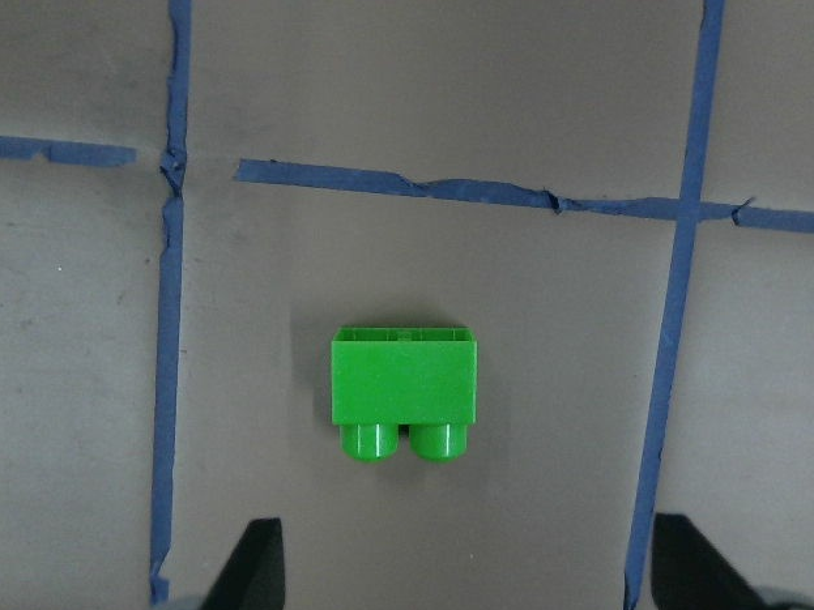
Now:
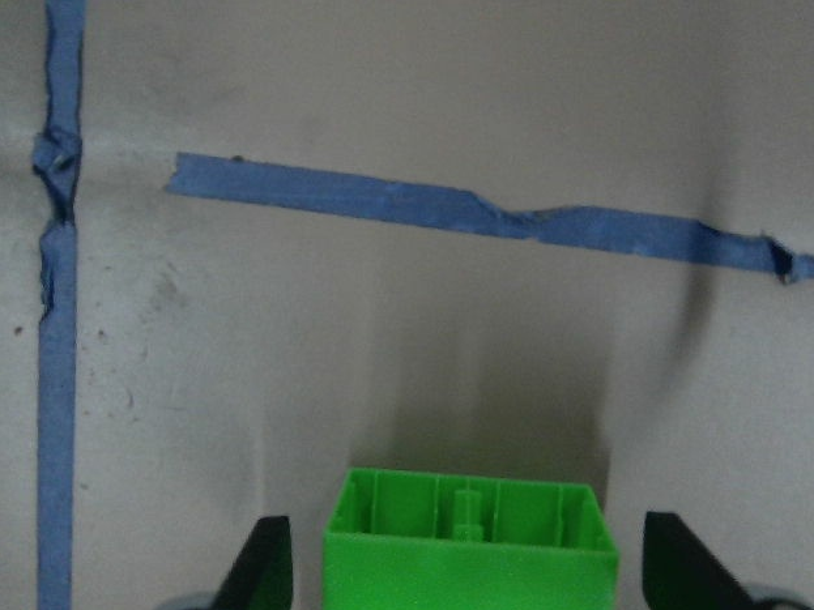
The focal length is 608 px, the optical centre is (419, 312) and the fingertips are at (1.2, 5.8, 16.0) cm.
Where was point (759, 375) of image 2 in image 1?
[541, 262]
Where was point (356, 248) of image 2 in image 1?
[337, 206]
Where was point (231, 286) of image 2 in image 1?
[271, 231]
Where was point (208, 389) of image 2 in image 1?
[258, 290]
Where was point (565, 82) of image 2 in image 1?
[443, 114]
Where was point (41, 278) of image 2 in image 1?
[162, 230]
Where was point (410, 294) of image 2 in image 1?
[366, 230]
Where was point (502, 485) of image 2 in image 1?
[422, 330]
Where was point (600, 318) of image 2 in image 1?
[464, 237]
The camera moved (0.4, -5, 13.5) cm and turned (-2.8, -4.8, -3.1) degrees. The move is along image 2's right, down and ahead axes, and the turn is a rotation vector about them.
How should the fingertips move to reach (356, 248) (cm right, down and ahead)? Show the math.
Same point in image 1: (337, 206)
Lens distortion: small
Corrected for the turn = (337, 206) rotated by (2.8, 4.8, 3.1) degrees = (394, 173)
Parallax in y = 173 - 248 = -75 px
Pixels from centre = 173 - 312 = -139 px
Depth = (focal length · move down - pixels from centre · move ahead) / parallax = (608 · (-5) - (-139) · 13.5) / (-75) = (-3040 - (-1876.5)) / (-75) = -1163.5 / (-75) = 15.5 cm
Right of the camera = (x - centre x) · depth / focal length = (356 - 419) · 15.5 / 608 = -1.6 cm
Down from the camera = (y - centre y) · depth / focal length = (248 - 312) · 15.5 / 608 = -1.6 cm
Offset = (right, down, depth) - fingertips = (-1.6, -1.6, 15.5) - (1.2, 5.8, 16.0) = (-2.8, -7.4, -0.5) cm
Would closing now pinch that exact spot? no
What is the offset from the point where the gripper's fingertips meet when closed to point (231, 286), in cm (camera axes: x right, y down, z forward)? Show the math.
Same point in image 1: (271, 231)
Lens distortion: small
Corrected for the turn = (271, 231) rotated by (2.8, 4.8, 3.1) degrees = (328, 196)
Parallax in x = 328 - 231 = 97 px
Pixels from centre = 328 - 419 = -91 px
Depth = (focal length · move right - pixels from centre · move ahead) / parallax = (608 · 0.4 - (-91) · 13.5) / 97 = (243.2 - (-1228.5)) / 97 = 1471.7 / 97 = 15.2 cm
Right of the camera = (x - centre x) · depth / focal length = (231 - 419) · 15.2 / 608 = -4.7 cm
Down from the camera = (y - centre y) · depth / focal length = (286 - 312) · 15.2 / 608 = -0.7 cm
Offset = (right, down, depth) - fingertips = (-4.7, -0.7, 15.2) - (1.2, 5.8, 16.0) = (-5.9, -6.5, -0.8) cm
Would closing now pinch that exact spot? no
